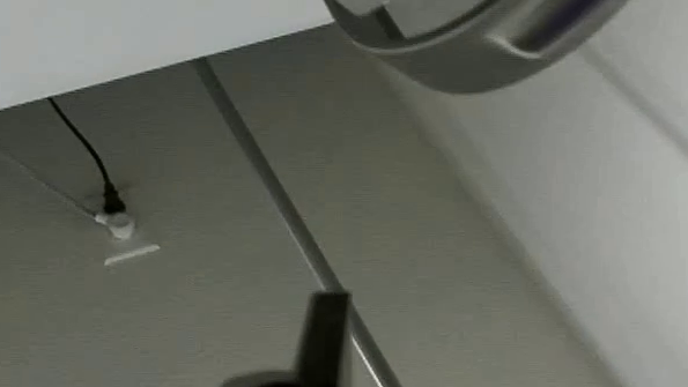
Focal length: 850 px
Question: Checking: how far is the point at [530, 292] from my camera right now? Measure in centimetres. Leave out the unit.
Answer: 98.9

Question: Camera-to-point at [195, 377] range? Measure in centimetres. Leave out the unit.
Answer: 94.2

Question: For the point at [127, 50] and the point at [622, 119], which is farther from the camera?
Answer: point at [622, 119]

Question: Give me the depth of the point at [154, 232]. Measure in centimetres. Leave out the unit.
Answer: 105.0

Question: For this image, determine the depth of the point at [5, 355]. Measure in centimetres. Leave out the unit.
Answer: 94.9

